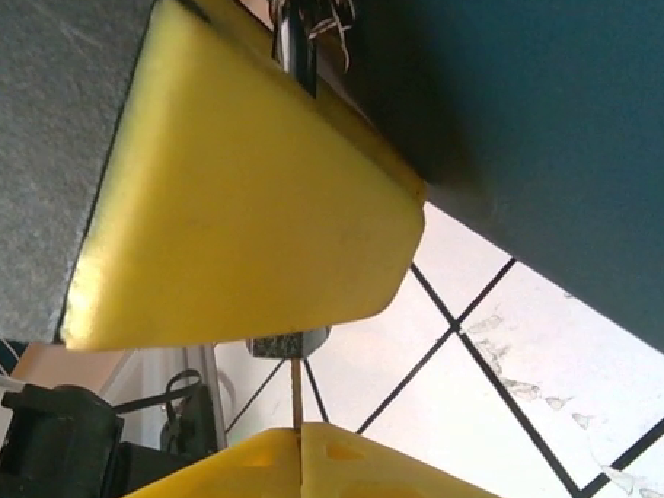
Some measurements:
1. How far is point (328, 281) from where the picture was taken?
~2.5 in
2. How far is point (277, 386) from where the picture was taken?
~15.8 in
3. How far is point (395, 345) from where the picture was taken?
~12.7 in
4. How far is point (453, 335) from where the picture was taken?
~11.5 in
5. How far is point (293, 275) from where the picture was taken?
~2.4 in
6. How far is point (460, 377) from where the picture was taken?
~10.9 in
